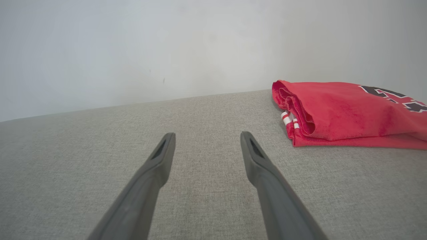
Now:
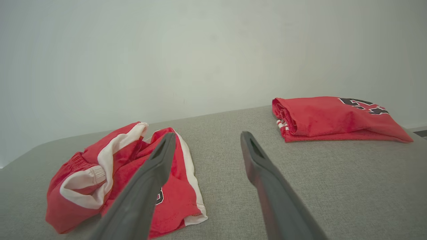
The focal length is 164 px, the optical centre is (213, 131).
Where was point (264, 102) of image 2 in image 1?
[259, 83]
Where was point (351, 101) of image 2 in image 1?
[377, 91]
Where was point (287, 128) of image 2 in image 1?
[296, 126]
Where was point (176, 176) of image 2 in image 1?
hidden
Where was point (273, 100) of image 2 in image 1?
[274, 83]
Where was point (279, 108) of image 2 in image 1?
[282, 94]
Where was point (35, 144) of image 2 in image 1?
out of view
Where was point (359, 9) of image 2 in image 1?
out of view
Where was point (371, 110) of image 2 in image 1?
[405, 105]
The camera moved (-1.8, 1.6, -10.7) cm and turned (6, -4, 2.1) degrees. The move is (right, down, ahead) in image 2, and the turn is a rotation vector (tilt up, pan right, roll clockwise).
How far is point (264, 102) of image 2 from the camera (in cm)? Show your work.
Match in image 1: (259, 83)
Lens distortion: small
Corrected for the turn = (259, 83) rotated by (-6, 4, -2.1) degrees = (269, 98)
Parallax in x = 269 - 264 = 5 px, too small to triangulate
Depth by eye ~ 62.4 cm
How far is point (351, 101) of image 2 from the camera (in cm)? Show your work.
Match in image 1: (377, 91)
Lens distortion: too large to triangulate
Depth by eye ~ 35.7 cm
